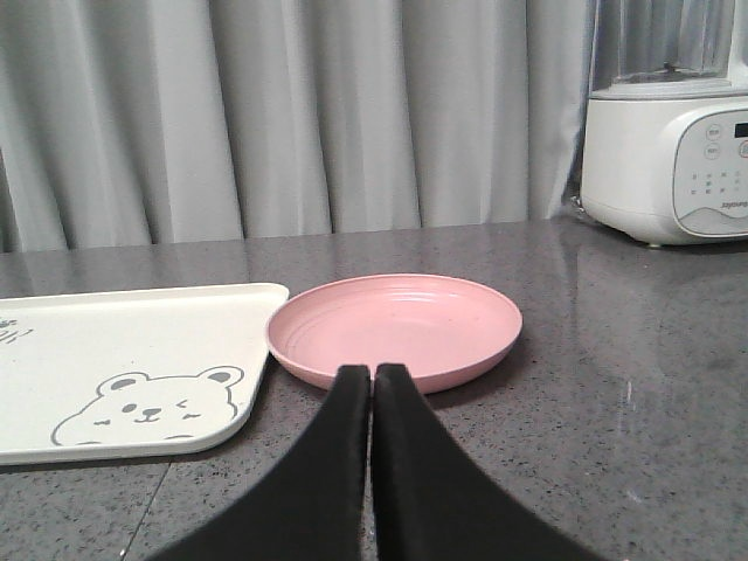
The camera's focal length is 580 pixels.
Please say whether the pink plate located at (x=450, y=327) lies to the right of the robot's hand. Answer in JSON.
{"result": true}

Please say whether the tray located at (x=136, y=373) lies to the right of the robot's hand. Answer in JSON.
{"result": false}

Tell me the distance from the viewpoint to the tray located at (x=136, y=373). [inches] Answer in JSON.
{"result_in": 17.2}

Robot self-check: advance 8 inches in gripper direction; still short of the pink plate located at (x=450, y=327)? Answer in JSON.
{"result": true}

